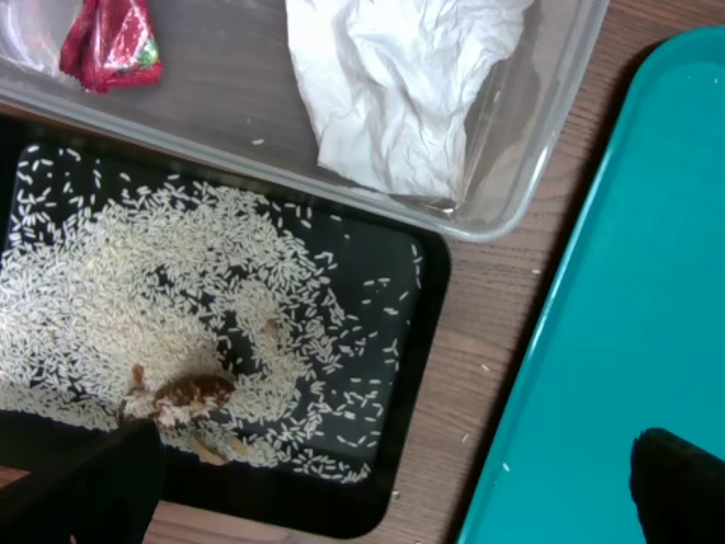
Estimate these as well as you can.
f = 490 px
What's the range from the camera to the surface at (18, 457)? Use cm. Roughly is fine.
32
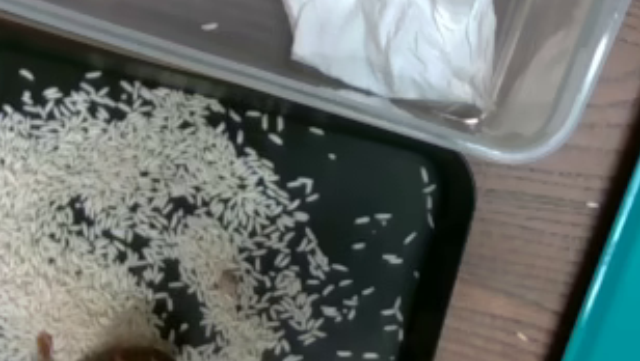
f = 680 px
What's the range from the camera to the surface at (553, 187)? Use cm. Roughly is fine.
29
